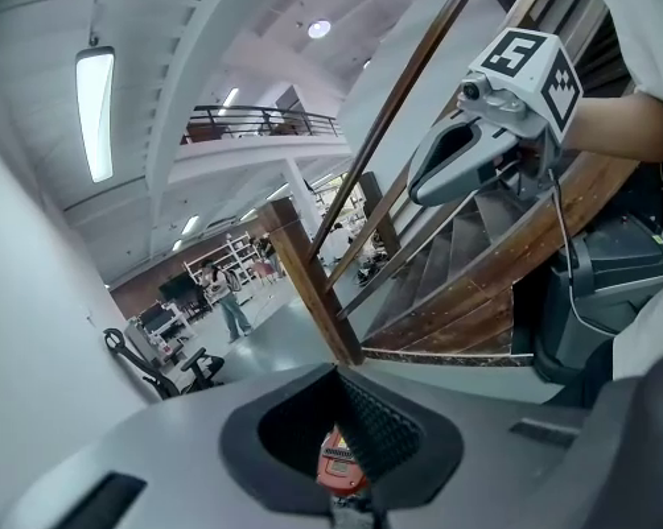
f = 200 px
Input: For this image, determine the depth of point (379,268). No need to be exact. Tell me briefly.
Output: Roughly 9 ft from the viewpoint.
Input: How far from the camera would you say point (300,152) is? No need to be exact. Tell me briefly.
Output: 13 ft, roughly.
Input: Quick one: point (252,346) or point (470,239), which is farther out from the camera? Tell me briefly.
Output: Point (252,346) is farther.
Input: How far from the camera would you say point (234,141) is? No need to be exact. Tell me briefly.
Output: Point (234,141) sits about 9 ft away.
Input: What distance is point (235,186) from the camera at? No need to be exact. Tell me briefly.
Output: Roughly 14 ft from the viewpoint.
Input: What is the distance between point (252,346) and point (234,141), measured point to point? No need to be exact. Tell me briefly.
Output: roughly 10 ft
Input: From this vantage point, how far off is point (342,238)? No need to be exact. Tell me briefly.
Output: Depth: 12 ft.
